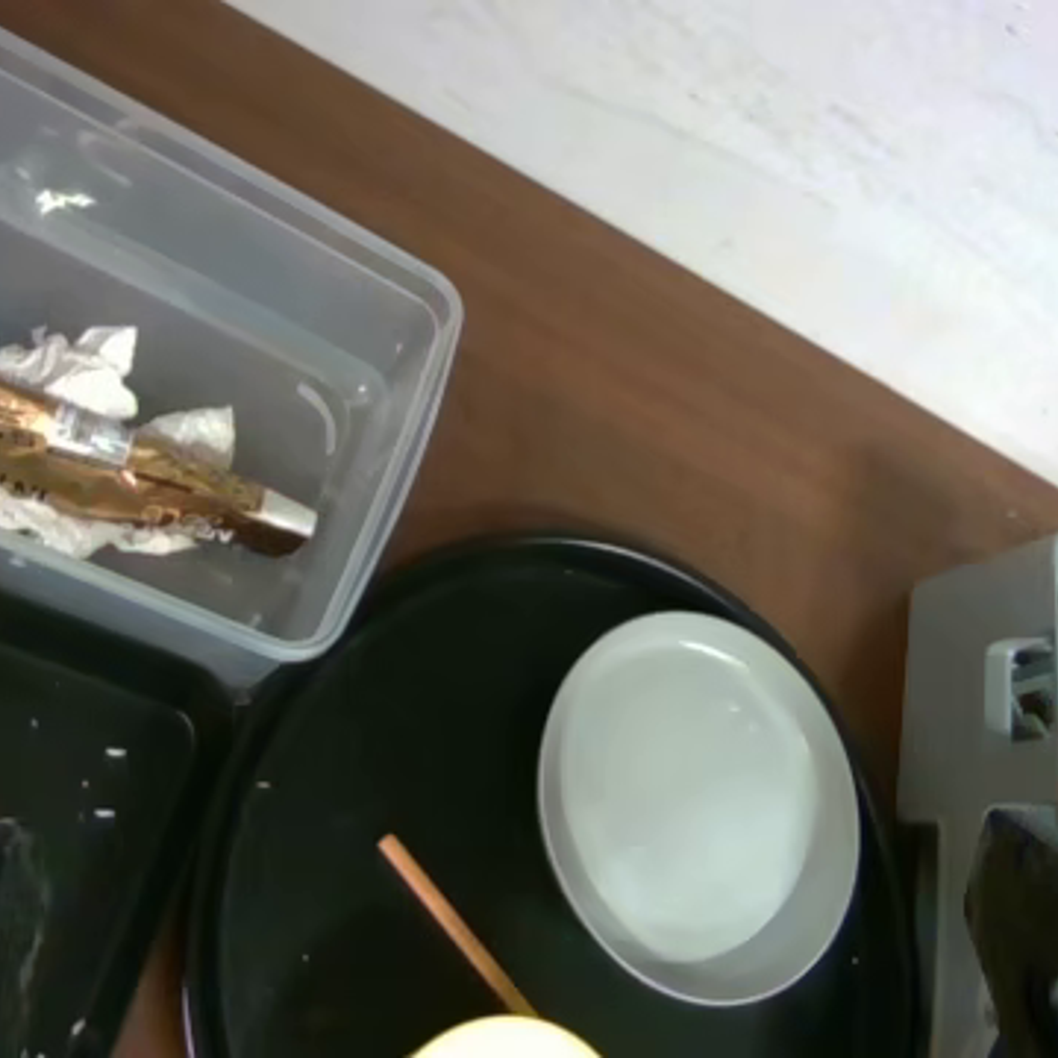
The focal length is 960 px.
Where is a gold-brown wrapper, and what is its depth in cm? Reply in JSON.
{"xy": [22, 439], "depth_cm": 36.4}
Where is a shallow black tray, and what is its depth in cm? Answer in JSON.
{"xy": [386, 747], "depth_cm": 43.6}
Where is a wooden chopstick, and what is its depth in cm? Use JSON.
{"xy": [401, 856], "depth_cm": 41.9}
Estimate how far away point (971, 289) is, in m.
0.603
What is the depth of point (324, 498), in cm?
45.6
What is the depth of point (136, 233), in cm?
44.4
